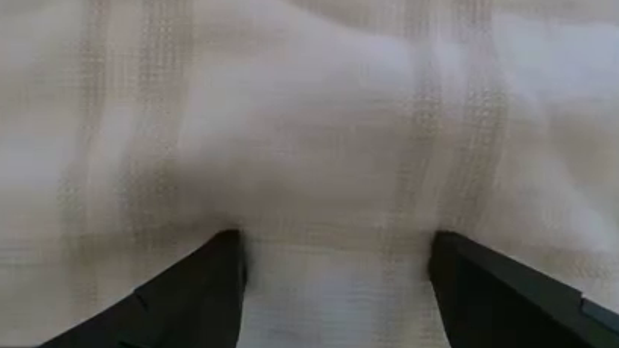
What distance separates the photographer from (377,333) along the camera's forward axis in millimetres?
109

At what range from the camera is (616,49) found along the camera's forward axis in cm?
10.9

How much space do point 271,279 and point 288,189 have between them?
0.067ft

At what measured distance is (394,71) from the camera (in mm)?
102

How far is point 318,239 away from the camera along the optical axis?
4.22 inches

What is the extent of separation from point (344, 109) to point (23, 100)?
0.217 ft

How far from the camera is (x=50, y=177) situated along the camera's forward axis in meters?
0.098

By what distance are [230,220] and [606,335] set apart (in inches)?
2.69

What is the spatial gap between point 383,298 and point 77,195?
69 millimetres

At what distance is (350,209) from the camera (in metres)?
0.106

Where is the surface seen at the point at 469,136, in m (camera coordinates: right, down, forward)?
(0.033, -0.008, 0.104)

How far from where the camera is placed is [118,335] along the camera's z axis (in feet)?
0.198

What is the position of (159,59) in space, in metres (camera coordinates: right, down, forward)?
(-0.031, -0.024, 0.099)

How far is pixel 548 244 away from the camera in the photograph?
110 mm

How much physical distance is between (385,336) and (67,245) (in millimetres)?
71

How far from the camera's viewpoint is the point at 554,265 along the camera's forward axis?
0.111 m

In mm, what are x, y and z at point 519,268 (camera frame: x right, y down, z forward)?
(36, 16, 86)
